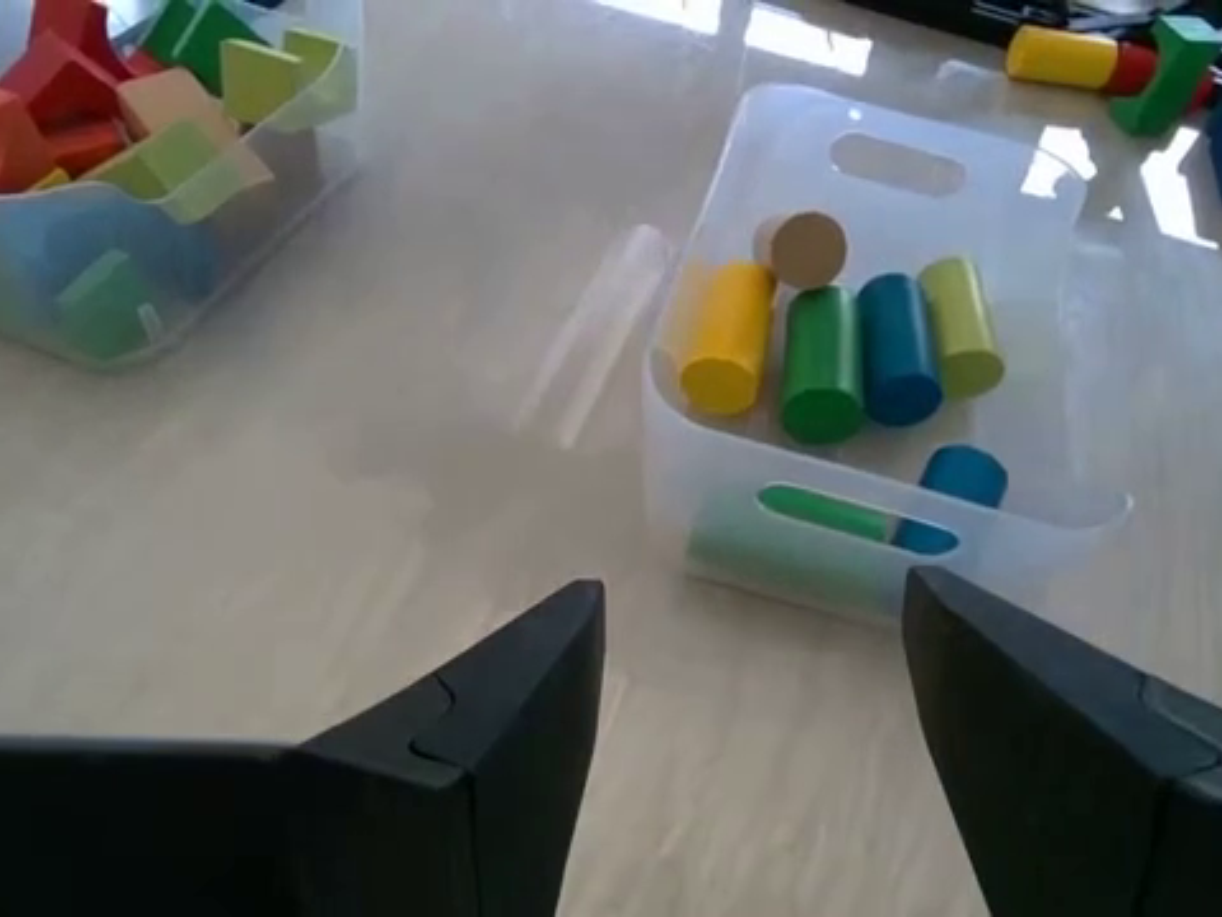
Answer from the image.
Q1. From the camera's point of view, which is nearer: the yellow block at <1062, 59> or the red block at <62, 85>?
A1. The red block

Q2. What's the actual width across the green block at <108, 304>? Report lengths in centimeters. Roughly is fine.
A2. Around 3 cm

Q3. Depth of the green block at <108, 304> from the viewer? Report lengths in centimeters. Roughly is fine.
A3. Around 28 cm

